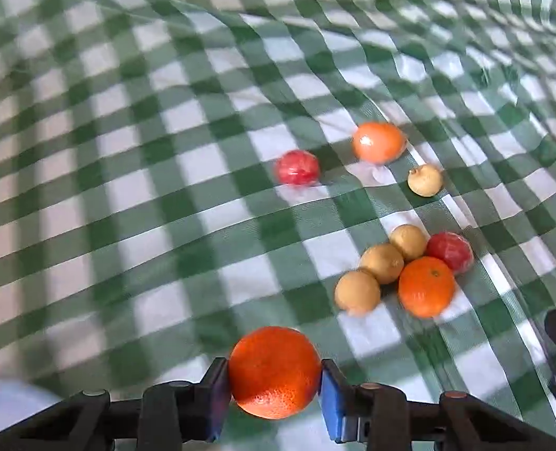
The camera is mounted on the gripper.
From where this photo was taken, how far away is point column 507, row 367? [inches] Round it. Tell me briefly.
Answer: 8 inches.
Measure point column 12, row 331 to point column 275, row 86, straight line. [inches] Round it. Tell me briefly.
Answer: They're about 12 inches apart.
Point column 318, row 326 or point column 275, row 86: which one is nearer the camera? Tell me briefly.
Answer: Should be point column 318, row 326.
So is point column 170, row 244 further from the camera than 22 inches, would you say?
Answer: No.
